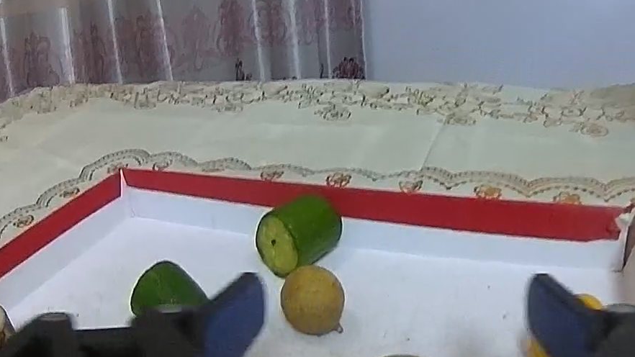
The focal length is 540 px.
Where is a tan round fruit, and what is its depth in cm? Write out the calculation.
Location: (313, 294)
Endpoints: (281, 296), (343, 303)
Span in pixels = sqrt((343 - 281)^2 + (303 - 296)^2) = 62 px
Actual span ≈ 2.7 cm
Depth = focal length * actual span / span in pixels = 540 * 2.7 / 62 = 23.5 cm
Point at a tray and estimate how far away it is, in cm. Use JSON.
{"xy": [433, 274], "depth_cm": 26.3}
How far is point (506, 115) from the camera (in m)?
0.50
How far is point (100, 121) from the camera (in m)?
0.54
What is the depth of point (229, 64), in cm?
113.8
